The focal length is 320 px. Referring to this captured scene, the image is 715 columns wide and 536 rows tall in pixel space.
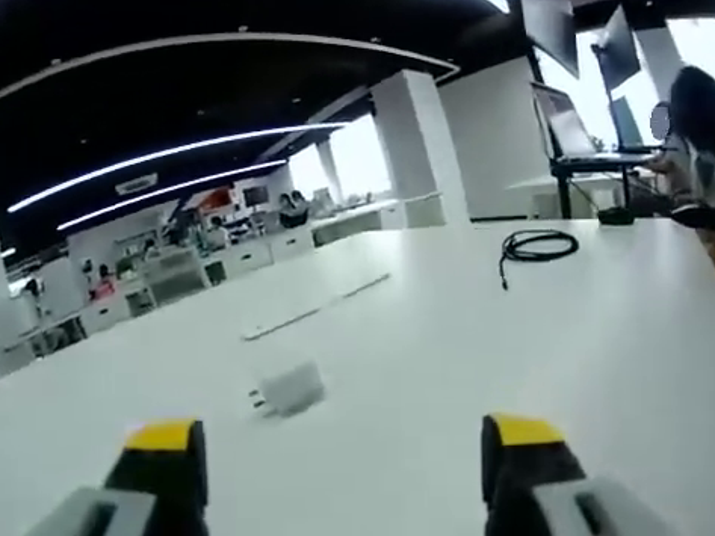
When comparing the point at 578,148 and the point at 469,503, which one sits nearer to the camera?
the point at 469,503

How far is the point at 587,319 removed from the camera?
0.261 meters

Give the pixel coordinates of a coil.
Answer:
(537, 245)

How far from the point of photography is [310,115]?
16.855 ft

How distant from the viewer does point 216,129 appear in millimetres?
4260

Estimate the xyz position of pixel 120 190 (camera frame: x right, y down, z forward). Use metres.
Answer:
(-4.122, -1.387, 4.310)

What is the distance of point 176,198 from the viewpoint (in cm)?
517.1

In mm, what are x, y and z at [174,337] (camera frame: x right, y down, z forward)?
(-358, 136, 540)

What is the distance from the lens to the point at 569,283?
0.352m

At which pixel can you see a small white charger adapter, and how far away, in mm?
(289, 390), 259 mm

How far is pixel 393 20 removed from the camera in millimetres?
2679

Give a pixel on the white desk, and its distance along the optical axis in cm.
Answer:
(454, 352), 29.0 cm

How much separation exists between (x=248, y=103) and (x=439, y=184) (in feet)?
9.533

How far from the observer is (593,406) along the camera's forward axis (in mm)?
158

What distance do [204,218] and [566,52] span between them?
576.5 centimetres

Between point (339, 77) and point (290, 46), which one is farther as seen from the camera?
point (339, 77)

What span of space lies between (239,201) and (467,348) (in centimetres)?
585.2

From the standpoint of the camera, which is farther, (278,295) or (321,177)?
(321,177)

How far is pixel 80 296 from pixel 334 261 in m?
2.100

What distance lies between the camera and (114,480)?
52 millimetres
